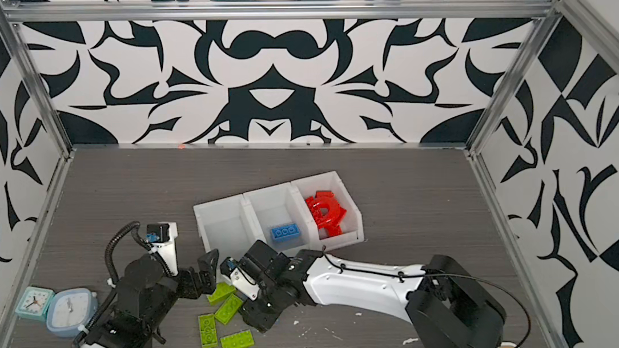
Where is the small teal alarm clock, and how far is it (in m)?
(35, 304), 0.912 m
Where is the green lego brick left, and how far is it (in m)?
(208, 325), 0.891 m
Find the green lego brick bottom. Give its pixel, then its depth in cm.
(240, 341), 87.9 cm
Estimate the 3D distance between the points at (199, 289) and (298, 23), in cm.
64.1
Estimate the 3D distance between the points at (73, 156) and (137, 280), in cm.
73.3
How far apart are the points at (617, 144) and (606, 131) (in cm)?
3.3
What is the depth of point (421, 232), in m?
1.025
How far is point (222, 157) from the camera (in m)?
1.258
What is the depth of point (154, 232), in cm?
72.2
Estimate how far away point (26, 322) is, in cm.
90.5
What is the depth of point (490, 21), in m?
1.003
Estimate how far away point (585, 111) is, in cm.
88.1
